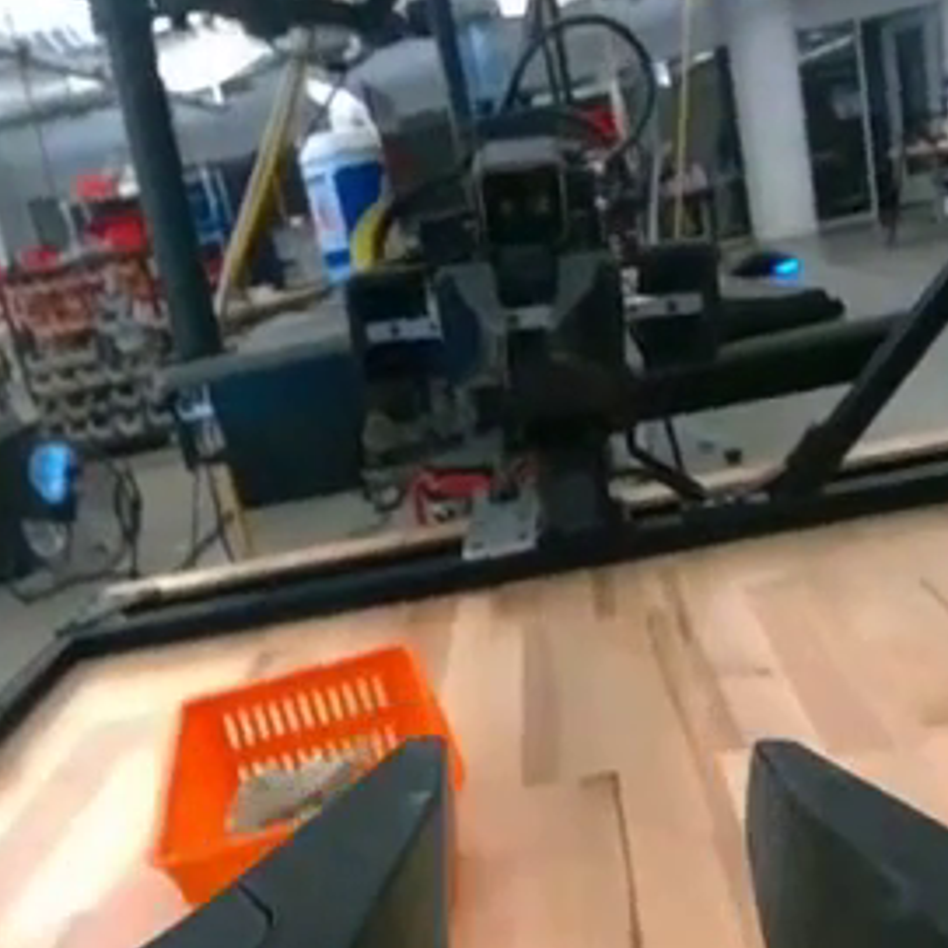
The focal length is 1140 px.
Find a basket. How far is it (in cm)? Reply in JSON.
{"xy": [355, 704], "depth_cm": 50.3}
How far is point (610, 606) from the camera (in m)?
0.62
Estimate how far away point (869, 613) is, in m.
0.56
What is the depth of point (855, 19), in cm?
338.4
